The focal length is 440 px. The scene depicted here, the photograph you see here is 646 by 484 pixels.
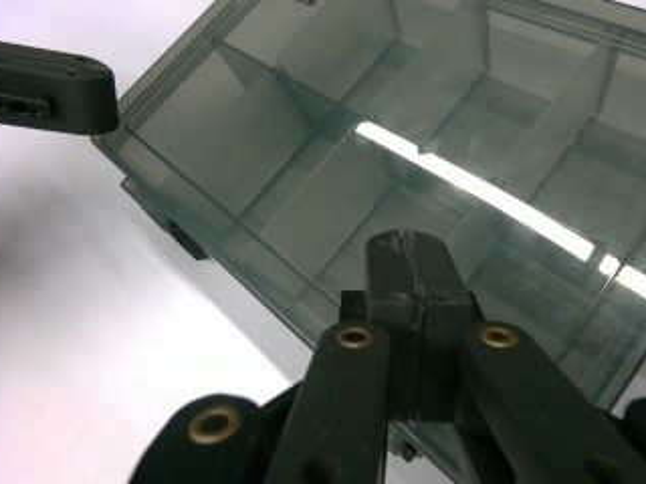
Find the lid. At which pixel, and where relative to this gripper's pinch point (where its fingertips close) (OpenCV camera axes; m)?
[463, 152], offset (0.036, -0.044, 0.057)

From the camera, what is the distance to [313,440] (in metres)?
0.051

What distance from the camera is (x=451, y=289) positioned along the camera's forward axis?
7.9 cm

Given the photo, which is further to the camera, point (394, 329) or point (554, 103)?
point (554, 103)

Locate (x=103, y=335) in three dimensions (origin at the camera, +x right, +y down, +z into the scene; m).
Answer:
(-0.095, 0.041, 0.200)

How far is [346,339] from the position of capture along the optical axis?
0.233 feet

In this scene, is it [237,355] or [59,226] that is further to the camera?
[59,226]

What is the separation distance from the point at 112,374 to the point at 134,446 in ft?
0.108

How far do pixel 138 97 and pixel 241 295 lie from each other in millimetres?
92

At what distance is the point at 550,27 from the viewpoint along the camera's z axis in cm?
14.0

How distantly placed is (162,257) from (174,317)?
0.102 ft

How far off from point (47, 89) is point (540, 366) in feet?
0.566

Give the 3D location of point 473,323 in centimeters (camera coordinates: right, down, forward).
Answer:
(2.6, 1.4, 7.4)

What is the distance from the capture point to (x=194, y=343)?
0.598ft

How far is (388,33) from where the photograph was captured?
0.656 ft

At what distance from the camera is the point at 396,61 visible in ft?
0.657

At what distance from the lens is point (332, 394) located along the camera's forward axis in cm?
5.9

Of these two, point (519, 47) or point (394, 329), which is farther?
point (519, 47)
